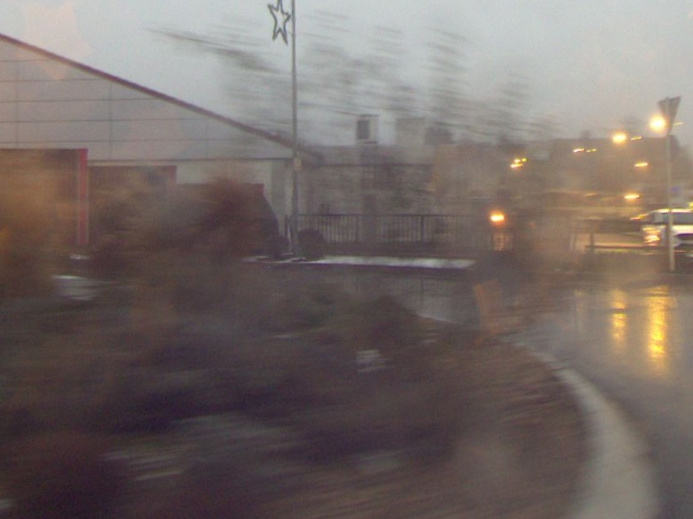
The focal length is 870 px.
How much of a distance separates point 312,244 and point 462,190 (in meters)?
0.88

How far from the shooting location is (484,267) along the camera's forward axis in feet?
13.5

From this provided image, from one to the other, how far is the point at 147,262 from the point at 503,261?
4.11 m

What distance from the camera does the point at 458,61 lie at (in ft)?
16.9

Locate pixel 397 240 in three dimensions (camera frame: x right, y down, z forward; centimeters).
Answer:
(29, -11, 491)

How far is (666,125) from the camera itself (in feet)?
63.7

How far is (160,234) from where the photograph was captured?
8.50 m

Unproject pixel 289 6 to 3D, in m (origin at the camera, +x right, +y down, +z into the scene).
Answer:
(-1.43, -6.14, 21.59)

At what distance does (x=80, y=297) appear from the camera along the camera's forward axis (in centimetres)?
743

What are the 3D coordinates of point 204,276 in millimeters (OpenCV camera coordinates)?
(-1153, 128, 7139)

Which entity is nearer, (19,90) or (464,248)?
(464,248)

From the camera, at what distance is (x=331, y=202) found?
4.82m

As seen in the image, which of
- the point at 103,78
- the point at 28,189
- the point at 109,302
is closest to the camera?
the point at 109,302

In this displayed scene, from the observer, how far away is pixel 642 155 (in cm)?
5080

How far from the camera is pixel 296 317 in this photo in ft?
27.1

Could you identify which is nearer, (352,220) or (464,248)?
(464,248)

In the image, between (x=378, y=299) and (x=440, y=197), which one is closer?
(x=440, y=197)

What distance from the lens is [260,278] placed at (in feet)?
23.8

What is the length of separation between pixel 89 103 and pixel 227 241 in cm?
2197

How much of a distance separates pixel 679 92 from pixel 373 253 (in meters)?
15.9

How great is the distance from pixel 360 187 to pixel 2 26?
27.7 m

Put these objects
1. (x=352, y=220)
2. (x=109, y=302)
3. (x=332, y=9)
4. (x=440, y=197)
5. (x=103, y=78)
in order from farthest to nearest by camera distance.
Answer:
(x=103, y=78), (x=109, y=302), (x=352, y=220), (x=332, y=9), (x=440, y=197)

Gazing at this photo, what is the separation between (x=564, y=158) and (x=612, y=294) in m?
15.5
